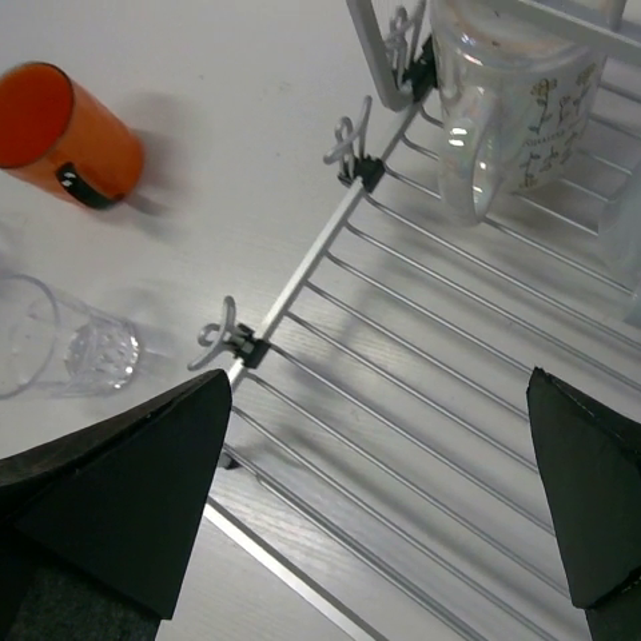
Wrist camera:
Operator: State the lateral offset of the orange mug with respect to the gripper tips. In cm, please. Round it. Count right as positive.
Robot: -29
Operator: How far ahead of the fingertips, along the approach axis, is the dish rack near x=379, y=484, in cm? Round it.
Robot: 6
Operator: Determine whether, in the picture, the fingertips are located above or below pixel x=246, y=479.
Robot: above
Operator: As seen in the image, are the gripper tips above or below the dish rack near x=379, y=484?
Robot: above
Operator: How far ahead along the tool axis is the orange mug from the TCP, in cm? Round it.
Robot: 32
